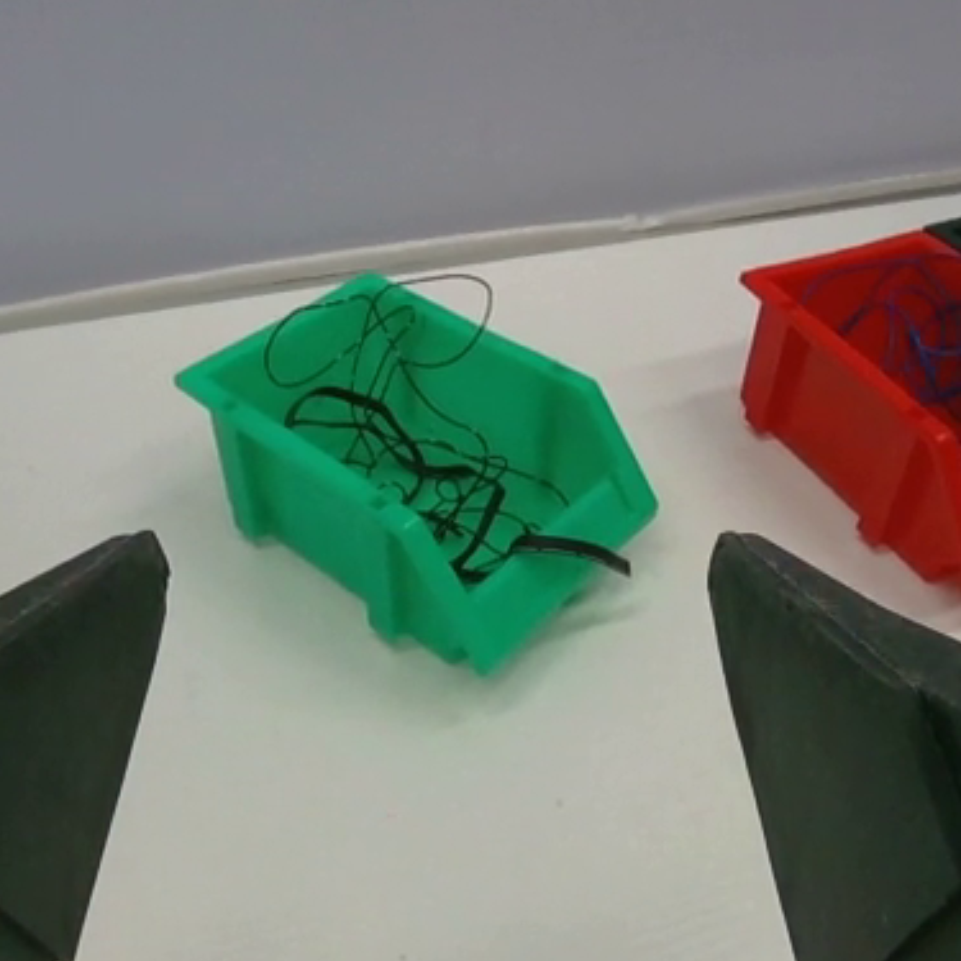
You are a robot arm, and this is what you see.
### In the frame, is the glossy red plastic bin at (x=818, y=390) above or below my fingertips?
above

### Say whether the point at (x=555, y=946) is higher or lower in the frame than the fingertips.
lower

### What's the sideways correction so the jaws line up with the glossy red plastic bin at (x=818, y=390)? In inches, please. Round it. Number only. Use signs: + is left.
-7

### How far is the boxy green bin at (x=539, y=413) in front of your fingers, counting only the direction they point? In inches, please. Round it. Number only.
8

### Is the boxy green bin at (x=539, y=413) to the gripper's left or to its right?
right

